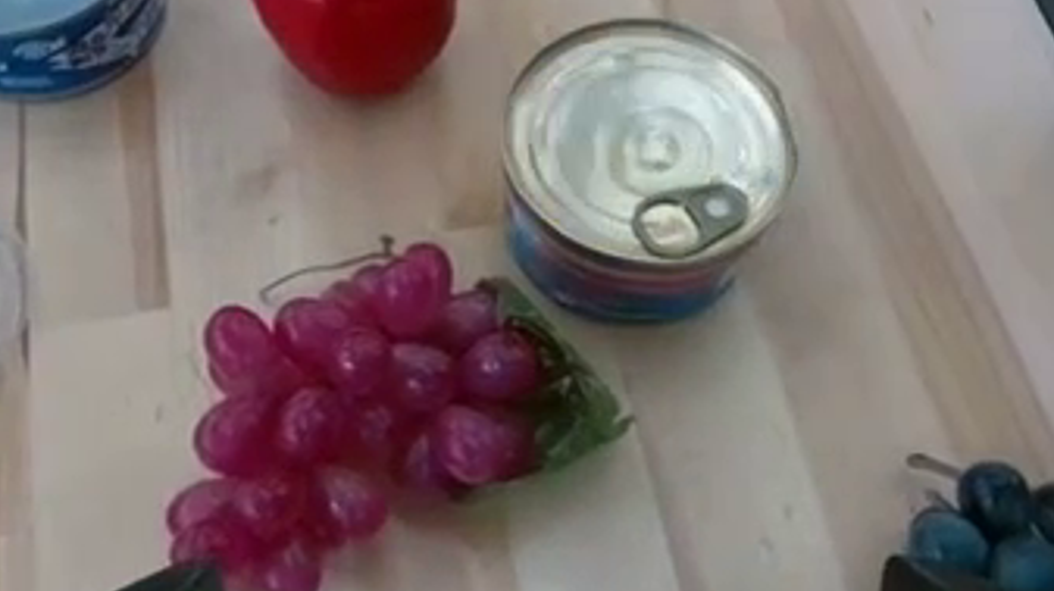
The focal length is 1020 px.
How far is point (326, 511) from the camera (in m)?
0.251
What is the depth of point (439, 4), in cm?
31.1
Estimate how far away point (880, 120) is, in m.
0.344
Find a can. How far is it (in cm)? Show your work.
Pixel: (652, 136)
Edge pixels: (650, 20), (650, 320)
Size in pixels = 320 − 20 = 300 px
Physical size ≈ 9.1 cm
Distance from the camera = focal length × physical size / size in pixels = 1020 × 9.1 / 300 = 30.9 cm
